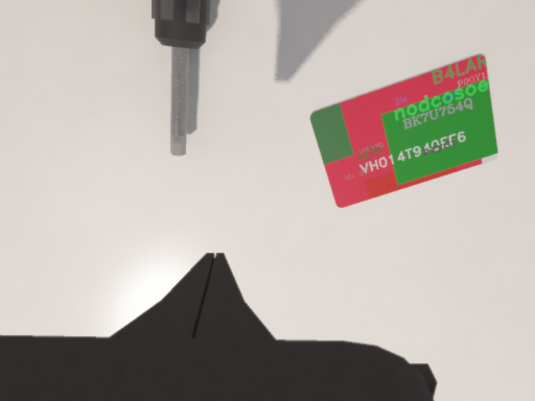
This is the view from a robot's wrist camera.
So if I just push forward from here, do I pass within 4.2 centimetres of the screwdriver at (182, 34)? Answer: No.
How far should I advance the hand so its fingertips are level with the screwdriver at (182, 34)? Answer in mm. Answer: 48
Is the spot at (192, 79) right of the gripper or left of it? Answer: left
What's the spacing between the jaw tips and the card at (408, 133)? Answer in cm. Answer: 11.8
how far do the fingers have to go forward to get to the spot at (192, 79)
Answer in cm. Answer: 7.0
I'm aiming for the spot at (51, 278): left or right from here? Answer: left
